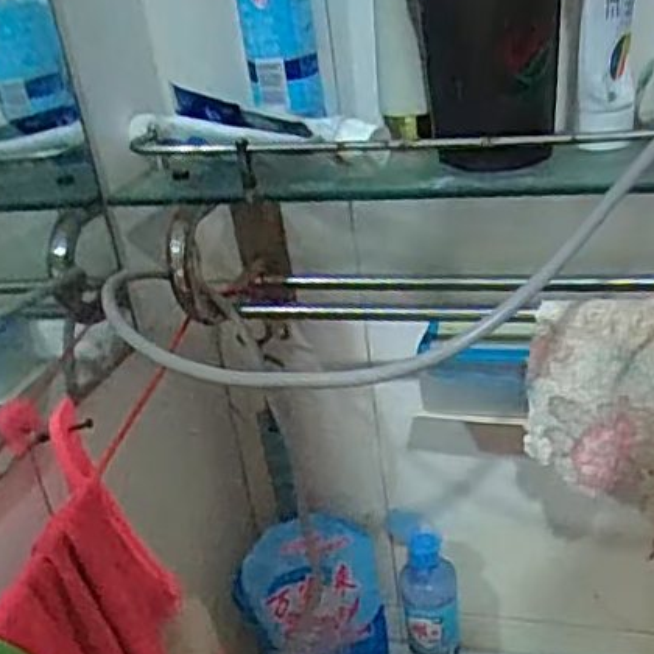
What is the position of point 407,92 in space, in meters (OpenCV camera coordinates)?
(0.051, -0.146, 0.563)

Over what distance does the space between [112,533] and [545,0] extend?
38.6 centimetres

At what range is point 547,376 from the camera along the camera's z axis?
56.6cm

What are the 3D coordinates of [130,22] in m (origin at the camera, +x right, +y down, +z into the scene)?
(-0.138, -0.214, 0.653)

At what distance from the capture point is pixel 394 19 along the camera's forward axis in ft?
1.74

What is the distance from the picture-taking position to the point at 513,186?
49.6cm

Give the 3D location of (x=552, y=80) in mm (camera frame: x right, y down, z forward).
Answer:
(127, -138, 501)

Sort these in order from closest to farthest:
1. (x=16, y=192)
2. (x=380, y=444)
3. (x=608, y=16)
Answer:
(x=608, y=16) < (x=16, y=192) < (x=380, y=444)

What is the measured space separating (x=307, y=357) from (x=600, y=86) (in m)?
0.32

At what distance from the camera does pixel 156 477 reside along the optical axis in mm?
785

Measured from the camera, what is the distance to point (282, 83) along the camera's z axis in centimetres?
59.1

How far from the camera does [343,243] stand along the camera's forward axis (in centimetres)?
67.7

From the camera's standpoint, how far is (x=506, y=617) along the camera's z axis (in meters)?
0.78

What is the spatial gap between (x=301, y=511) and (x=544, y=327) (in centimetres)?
28.1

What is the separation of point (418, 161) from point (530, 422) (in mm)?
197

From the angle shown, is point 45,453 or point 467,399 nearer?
point 45,453

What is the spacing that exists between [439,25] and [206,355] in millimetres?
337

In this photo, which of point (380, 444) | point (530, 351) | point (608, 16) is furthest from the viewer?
point (380, 444)

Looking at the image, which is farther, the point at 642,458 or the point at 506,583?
the point at 506,583

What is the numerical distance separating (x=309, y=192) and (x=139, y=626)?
27.4cm

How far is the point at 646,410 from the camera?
0.55m

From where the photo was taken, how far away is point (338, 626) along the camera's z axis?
75.2 centimetres
